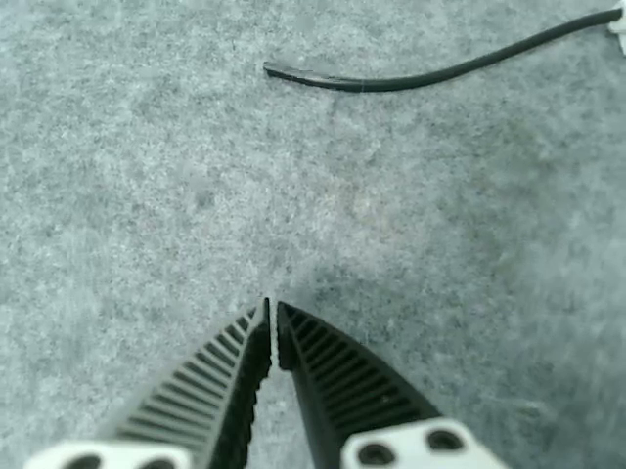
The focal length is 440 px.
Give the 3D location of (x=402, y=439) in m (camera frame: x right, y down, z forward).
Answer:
(0.015, 0.033, 0.073)

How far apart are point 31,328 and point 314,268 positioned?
0.326 ft

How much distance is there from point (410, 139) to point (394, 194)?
0.071ft

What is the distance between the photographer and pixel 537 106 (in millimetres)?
162

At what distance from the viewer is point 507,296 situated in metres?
0.151

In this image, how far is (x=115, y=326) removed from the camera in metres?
0.152

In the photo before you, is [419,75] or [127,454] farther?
[419,75]

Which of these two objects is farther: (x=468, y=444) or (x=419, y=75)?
(x=419, y=75)

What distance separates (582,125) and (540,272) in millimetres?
57

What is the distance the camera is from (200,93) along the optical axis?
16.5 centimetres

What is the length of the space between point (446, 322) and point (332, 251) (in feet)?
0.150

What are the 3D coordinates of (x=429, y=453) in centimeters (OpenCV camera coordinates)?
(1.9, 3.5, 7.0)

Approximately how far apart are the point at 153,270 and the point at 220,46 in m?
0.087

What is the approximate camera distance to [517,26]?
0.551ft

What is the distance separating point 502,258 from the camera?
0.502 ft

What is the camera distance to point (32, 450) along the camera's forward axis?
0.145 metres

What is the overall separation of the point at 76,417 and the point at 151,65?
0.418 feet

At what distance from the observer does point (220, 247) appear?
0.510 feet

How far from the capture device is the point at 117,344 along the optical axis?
151 mm

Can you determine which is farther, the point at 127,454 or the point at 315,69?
the point at 315,69

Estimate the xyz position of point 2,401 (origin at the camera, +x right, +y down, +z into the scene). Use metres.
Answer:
(-0.104, 0.056, 0.148)
